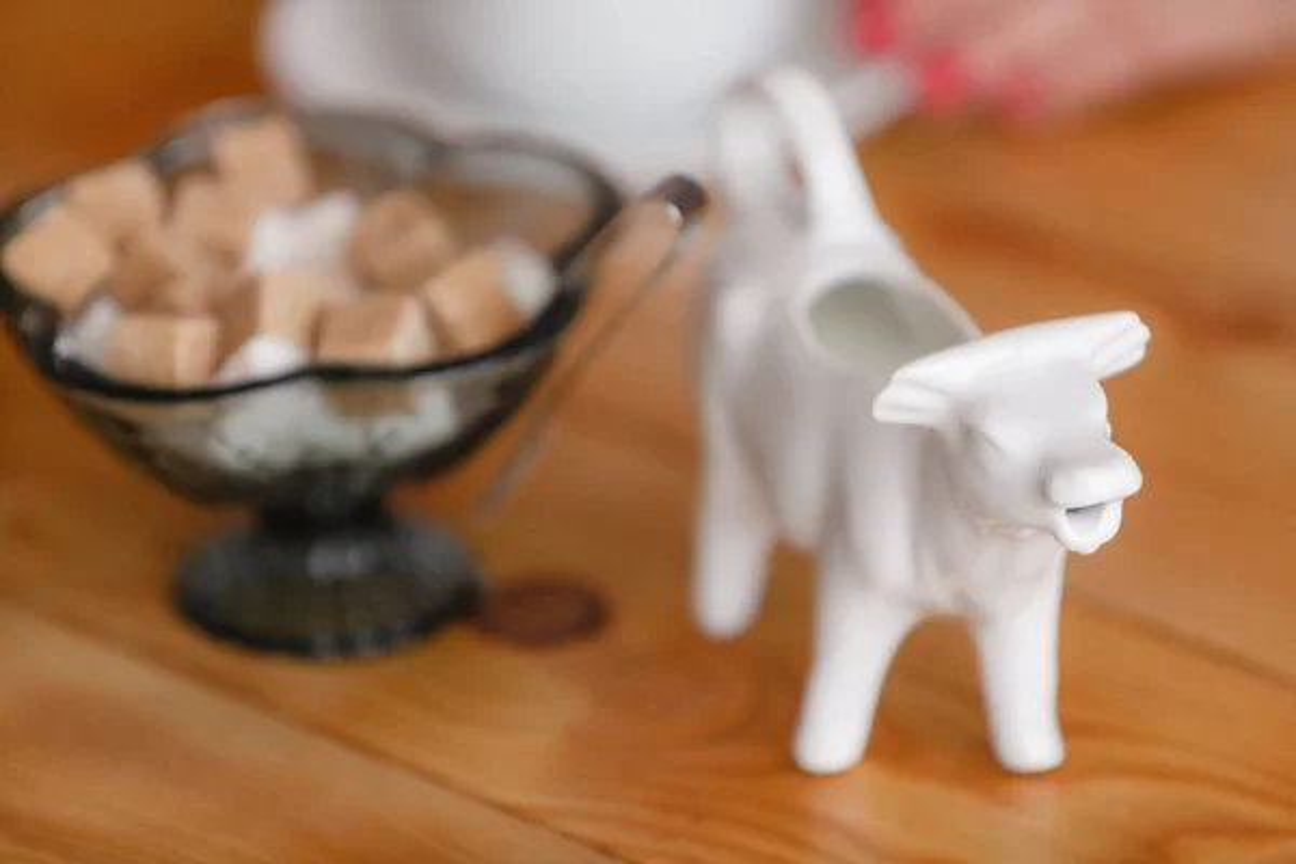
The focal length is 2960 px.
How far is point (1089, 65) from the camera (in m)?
0.678
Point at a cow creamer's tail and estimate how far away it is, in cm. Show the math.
Pixel: (824, 230)
Edge pixels: (739, 87), (903, 363)
Size in the image = √((903 − 739)² + (363 − 87)²) = 321 px
Actual size ≈ 5.3 cm
Distance = focal length × actual size ÷ size in the image = 2960 × 5.3 ÷ 321 = 48.9 cm
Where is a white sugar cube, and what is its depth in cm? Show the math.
Pixel: (305, 236)
Edge pixels: (245, 258), (359, 217)
Size in the image = √((359 − 245)² + (258 − 217)²) = 121 px
Actual size ≈ 2.2 cm
Distance = focal length × actual size ÷ size in the image = 2960 × 2.2 ÷ 121 = 53.8 cm
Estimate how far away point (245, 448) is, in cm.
48.4
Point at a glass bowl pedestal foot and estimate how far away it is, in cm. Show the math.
Pixel: (327, 582)
Edge pixels: (176, 588), (478, 577)
Size in the image = √((478 − 176)² + (588 − 577)²) = 302 px
Actual size ≈ 5.3 cm
Distance = focal length × actual size ÷ size in the image = 2960 × 5.3 ÷ 302 = 51.9 cm
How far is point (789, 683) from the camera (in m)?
0.508
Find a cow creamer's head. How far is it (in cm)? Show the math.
Pixel: (1031, 424)
Edge pixels: (921, 359), (1137, 491)
Size in the image = √((1137 − 921)² + (491 − 359)²) = 253 px
Actual size ≈ 3.7 cm
Distance = focal length × actual size ÷ size in the image = 2960 × 3.7 ÷ 253 = 43.3 cm
